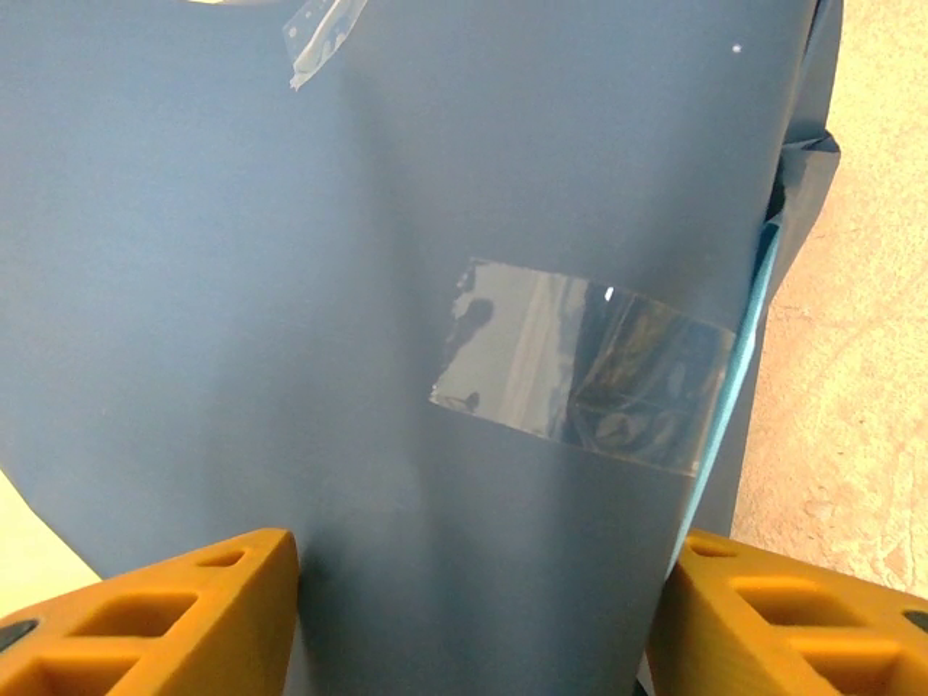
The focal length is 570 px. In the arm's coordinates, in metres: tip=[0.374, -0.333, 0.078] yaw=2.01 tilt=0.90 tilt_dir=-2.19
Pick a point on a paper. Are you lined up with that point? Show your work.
Paper: pixel (435, 289)
Where the gripper would land if lowered vertically: (463, 550)
Gap right in the picture ≈ 0.003 m
Gap up in the picture ≈ 0.040 m
Picture right, in the arm's axes = (cos(yaw), sin(yaw)) = (cos(2.01), sin(2.01)) = (-0.425, 0.905)
Picture up, in the arm's axes = (-sin(yaw), cos(yaw)) = (-0.905, -0.425)
Move = gap right × picture right + gap up × picture up = 0.003 × (-0.425, 0.905) + 0.040 × (-0.905, -0.425) = (-0.037, -0.014) m
Goal = tip + move = (0.374, -0.333) + (-0.037, -0.014) = (0.337, -0.347) m
Length of the move = √((-0.037)² + (-0.014)²) = 0.040 m
Lined up (within 0.02 m)? 0.040 ≥ 0.02, so no
